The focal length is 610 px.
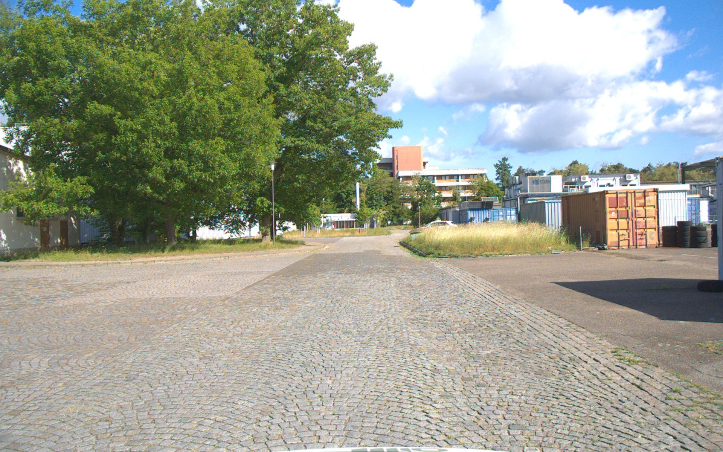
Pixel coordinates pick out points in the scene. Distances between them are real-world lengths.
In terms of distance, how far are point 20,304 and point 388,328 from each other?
8.83 metres

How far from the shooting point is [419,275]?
60.1ft

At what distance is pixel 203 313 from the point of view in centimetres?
1093

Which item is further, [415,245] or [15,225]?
[415,245]

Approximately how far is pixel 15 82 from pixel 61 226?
9.40m

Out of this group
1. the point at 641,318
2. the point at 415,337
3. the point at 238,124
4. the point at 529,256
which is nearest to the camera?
the point at 415,337

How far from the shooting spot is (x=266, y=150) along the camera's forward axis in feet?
109

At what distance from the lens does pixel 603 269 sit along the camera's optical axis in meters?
18.0

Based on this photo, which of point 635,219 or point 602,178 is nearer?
point 635,219

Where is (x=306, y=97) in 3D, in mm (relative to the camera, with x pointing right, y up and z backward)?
(-3991, 7820, -39982)

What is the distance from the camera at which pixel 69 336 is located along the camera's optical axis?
29.1 feet

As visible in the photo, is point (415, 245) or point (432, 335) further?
point (415, 245)

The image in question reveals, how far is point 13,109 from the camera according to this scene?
88.8ft

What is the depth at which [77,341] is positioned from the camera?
27.7 ft

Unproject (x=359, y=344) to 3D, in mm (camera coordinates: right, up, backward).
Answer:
(-100, -1477, -7717)

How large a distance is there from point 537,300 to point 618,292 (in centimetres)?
197

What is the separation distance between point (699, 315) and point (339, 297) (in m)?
6.75

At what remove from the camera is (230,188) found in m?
30.8

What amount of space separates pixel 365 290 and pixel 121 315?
5.47 m

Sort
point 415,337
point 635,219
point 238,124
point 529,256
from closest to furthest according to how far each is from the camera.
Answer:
point 415,337
point 529,256
point 635,219
point 238,124

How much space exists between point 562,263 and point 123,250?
22.6 meters

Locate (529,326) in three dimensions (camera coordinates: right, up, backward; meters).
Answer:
(2.43, -1.48, -9.11)

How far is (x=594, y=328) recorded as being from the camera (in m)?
8.78
